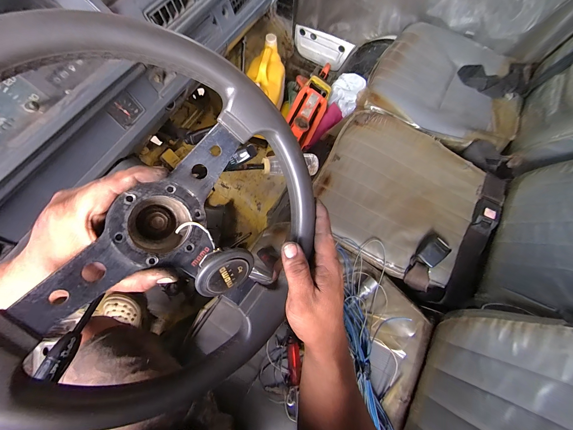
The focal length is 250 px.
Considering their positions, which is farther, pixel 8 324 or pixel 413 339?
pixel 413 339

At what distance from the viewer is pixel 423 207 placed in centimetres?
60.6

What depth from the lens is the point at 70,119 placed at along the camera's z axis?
31.7 cm

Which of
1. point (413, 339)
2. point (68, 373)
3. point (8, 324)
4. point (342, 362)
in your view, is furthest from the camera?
point (413, 339)

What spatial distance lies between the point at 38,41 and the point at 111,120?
0.286 m

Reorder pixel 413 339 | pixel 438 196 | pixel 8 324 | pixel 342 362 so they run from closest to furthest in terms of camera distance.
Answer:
pixel 8 324, pixel 342 362, pixel 413 339, pixel 438 196

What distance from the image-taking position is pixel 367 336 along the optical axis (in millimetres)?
529

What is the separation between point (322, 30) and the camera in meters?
1.153

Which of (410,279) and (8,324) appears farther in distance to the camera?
(410,279)

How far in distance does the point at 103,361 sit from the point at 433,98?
3.386 ft

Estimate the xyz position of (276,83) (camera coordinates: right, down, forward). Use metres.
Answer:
(-0.039, -0.501, 0.944)

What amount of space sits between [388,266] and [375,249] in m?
0.053

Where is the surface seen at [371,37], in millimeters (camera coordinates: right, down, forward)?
(357, -742, 1036)

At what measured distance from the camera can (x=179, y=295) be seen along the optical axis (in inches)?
35.62

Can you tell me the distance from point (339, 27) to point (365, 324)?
1.187m

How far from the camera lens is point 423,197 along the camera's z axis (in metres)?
0.613

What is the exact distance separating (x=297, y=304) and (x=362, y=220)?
0.380 m

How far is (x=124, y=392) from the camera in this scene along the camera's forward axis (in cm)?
20.7

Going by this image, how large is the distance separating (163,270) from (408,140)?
2.064 feet

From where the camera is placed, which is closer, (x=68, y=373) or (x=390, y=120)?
(x=68, y=373)

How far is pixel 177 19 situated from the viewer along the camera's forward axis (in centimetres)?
40.8

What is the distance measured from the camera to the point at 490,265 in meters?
0.541

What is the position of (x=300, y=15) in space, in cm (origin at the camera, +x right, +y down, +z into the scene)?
(6.4, -90.6, 112.6)
